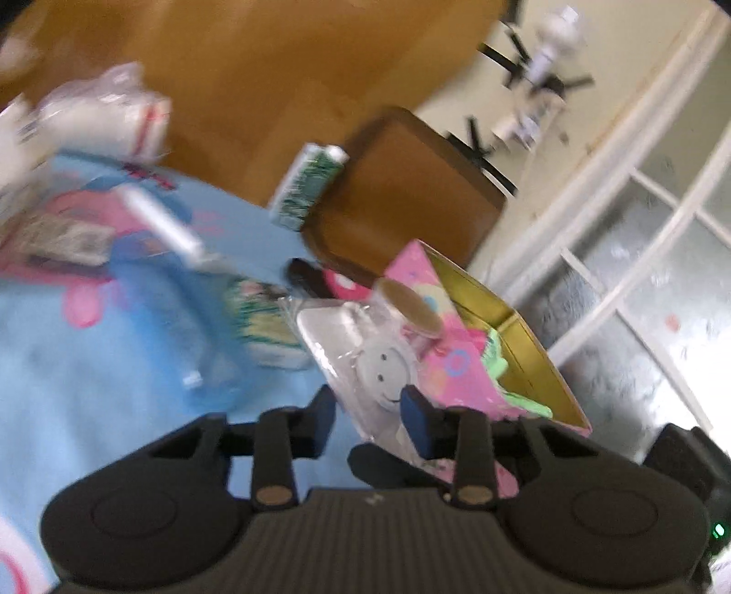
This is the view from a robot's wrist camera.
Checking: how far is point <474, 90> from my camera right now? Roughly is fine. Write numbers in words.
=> forty-five centimetres
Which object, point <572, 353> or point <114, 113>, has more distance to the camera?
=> point <572, 353>
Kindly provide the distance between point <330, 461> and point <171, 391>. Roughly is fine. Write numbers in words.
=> eleven centimetres
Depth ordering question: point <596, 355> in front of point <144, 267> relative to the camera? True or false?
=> false
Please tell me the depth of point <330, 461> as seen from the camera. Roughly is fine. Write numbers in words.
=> twenty centimetres
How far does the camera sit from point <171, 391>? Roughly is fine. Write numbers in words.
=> sixteen centimetres
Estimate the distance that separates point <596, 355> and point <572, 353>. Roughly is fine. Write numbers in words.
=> five centimetres
